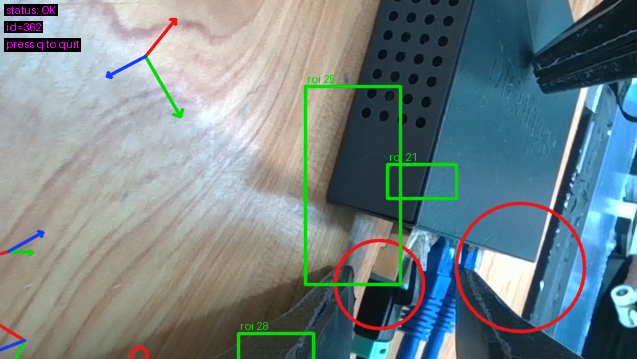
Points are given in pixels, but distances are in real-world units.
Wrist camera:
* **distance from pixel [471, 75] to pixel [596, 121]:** 15.7 inches
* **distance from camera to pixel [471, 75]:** 5.2 inches
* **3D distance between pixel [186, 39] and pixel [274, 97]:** 1.0 inches
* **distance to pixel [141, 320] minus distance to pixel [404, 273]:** -1.8 inches
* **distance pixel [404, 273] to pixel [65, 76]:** 3.7 inches
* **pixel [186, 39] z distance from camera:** 3.8 inches
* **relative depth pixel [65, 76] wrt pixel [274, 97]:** -1.4 inches
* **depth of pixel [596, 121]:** 18.5 inches
